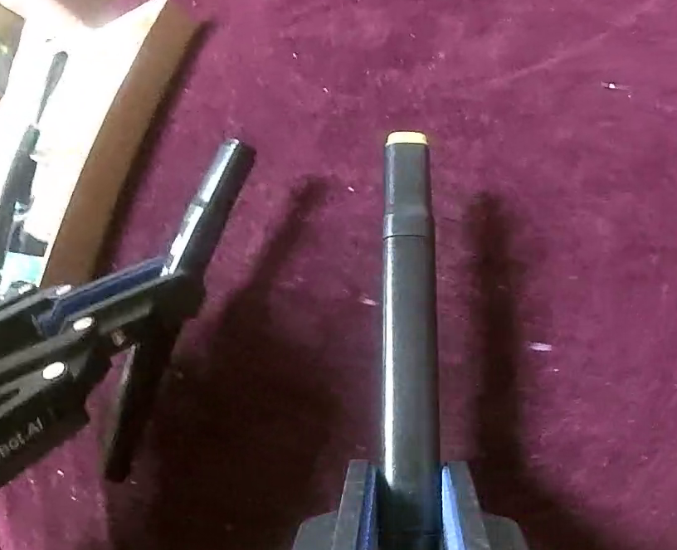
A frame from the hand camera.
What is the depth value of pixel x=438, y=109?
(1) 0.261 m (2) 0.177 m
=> 2
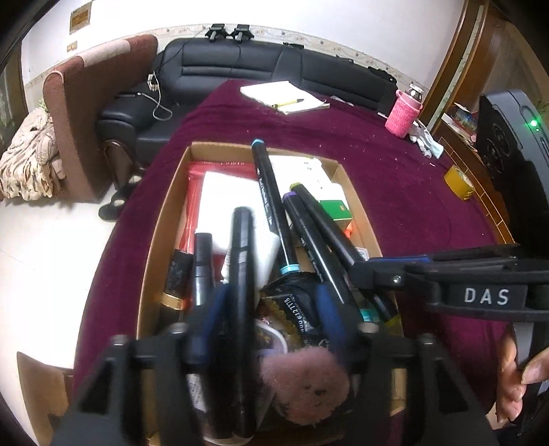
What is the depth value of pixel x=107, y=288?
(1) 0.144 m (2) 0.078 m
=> 1
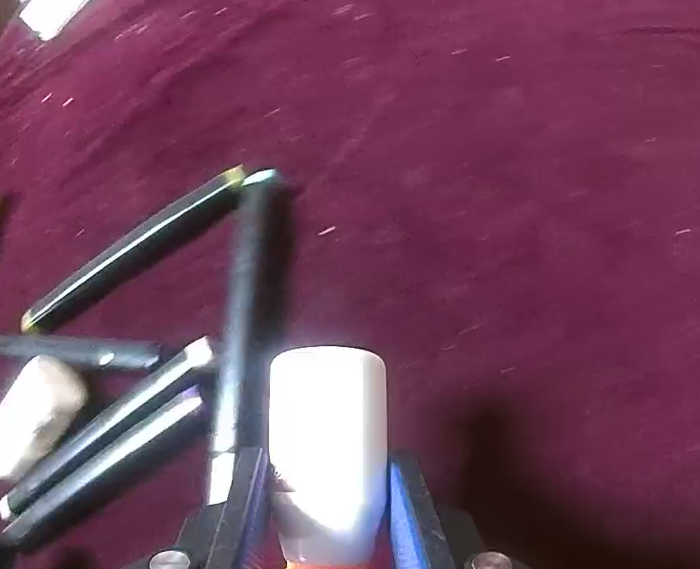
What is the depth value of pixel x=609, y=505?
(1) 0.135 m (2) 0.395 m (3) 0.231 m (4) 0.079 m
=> 1
